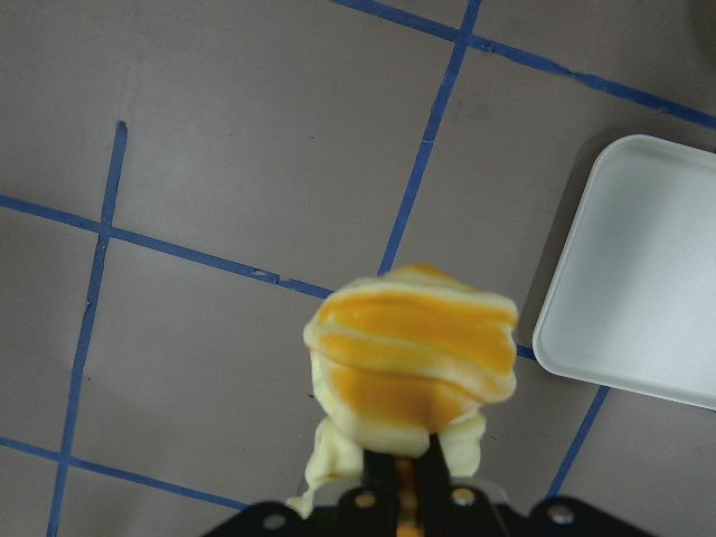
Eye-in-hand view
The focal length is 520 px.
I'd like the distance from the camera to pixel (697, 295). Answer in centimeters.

around 46.7 centimeters

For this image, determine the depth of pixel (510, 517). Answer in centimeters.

around 11.2 centimeters

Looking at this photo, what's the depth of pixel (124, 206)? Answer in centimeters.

around 44.9 centimeters

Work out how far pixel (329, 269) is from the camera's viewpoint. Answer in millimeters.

around 464 millimeters

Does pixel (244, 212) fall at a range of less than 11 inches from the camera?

no

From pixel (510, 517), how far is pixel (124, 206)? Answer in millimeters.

around 425 millimeters

